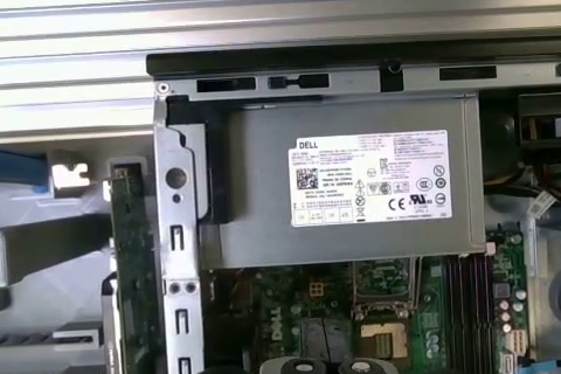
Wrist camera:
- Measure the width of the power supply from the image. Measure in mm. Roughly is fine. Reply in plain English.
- 76 millimeters wide.
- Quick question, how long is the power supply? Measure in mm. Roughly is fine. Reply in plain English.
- 121 millimeters.
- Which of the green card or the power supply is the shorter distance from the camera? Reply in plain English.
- The power supply is nearer the lens.
